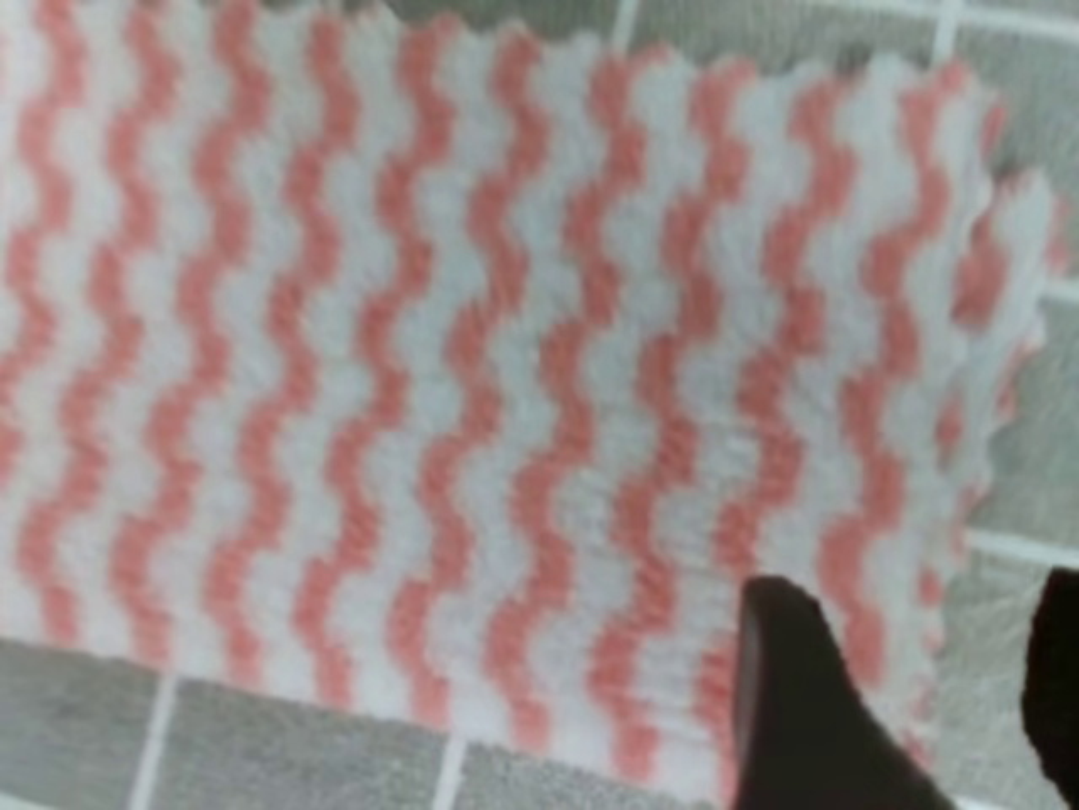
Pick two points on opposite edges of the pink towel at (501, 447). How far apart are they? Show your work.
True span ≈ 10.8 cm
Edges: (474, 738), (539, 42)
Span in the image = sqrt((539 - 474)^2 + (738 - 42)^2) = 699 px
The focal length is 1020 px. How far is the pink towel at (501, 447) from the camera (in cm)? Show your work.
Distance from the camera = focal length * true span / span in the image = 1020 * 10.8 / 699 = 15.8 cm
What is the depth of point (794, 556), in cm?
14.8
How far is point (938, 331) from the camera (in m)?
0.150
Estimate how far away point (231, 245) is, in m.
0.164
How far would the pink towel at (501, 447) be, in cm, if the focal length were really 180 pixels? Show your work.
Distance from the camera = focal length * true span / span in the image = 180 * 10.8 / 699 = 2.8 cm
